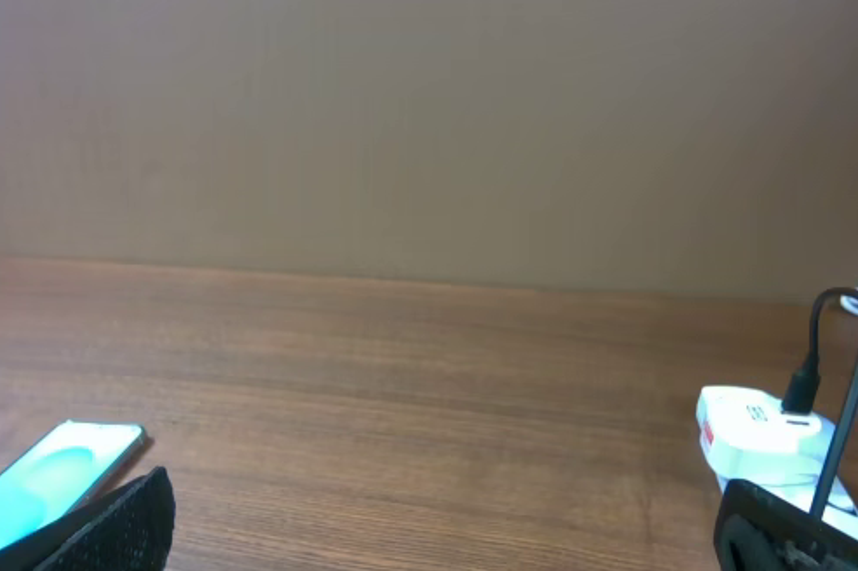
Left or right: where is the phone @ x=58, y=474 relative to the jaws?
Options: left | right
left
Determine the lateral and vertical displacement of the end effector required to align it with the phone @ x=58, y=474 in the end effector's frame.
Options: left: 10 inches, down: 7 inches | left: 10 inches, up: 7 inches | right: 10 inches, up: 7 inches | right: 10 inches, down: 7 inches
left: 10 inches, down: 7 inches
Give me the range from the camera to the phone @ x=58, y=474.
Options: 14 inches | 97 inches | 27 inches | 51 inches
14 inches
